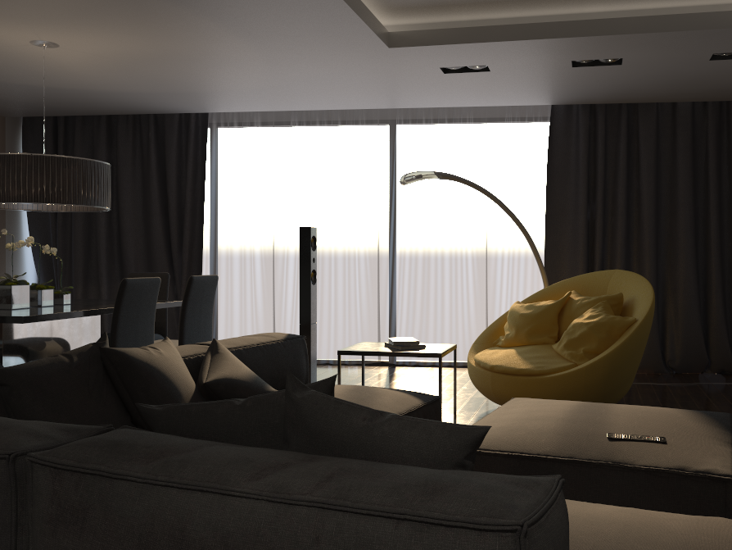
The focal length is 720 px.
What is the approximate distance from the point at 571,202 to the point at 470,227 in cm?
107

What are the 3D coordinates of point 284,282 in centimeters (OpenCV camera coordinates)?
(-83, 7, 754)

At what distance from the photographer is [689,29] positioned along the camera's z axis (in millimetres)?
4258

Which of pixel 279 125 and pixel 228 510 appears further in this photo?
pixel 279 125

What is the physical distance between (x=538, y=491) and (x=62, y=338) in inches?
179

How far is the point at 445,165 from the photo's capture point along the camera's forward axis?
7140 millimetres

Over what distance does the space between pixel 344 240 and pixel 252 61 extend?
2.51 meters

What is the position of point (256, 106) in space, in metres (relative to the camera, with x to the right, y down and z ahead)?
(-1.01, -1.57, 6.84)

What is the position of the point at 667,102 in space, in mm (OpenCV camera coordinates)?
(2706, -1554, 6204)

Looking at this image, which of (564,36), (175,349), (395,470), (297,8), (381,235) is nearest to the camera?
(395,470)

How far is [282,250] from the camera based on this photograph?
7.58 m

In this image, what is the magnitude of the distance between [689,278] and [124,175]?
18.6 feet

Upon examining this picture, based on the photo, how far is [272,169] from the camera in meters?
7.55

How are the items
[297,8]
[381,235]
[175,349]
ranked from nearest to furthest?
[175,349]
[297,8]
[381,235]

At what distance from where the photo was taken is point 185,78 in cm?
585

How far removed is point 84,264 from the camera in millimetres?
7724

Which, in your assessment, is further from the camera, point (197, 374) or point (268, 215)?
point (268, 215)

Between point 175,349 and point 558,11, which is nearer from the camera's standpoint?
point 175,349

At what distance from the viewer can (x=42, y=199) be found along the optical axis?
468 cm

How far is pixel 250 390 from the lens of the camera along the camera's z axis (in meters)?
3.03

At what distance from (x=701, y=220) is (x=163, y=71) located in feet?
15.8

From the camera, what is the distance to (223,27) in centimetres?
454

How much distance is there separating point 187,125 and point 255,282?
5.71ft
